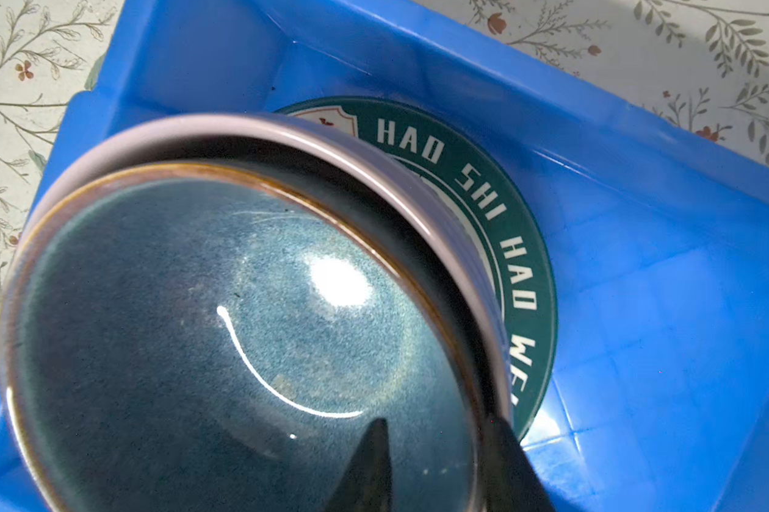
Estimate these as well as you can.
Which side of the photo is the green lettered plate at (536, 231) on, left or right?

right

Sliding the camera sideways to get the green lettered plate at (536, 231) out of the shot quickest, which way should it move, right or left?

left

